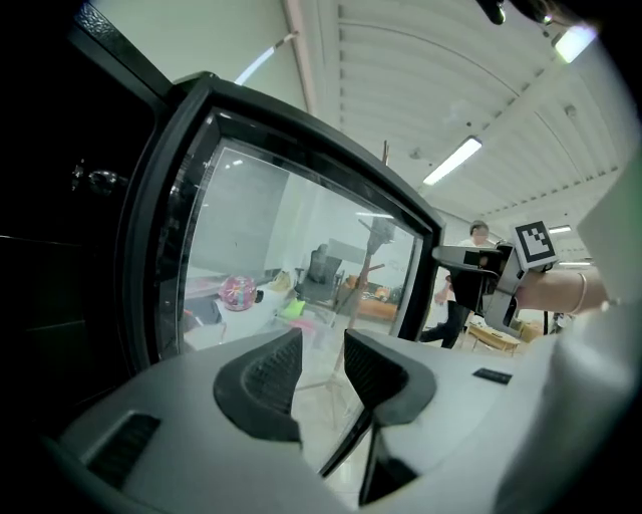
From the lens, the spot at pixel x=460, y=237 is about 3.0 m away.
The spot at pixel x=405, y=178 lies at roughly 2.7 m from the camera.
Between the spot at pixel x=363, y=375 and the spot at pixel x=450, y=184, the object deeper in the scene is the spot at pixel x=450, y=184.
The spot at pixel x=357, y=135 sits 2.0 m from the camera.
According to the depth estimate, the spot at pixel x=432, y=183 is 2.0 m from the camera.
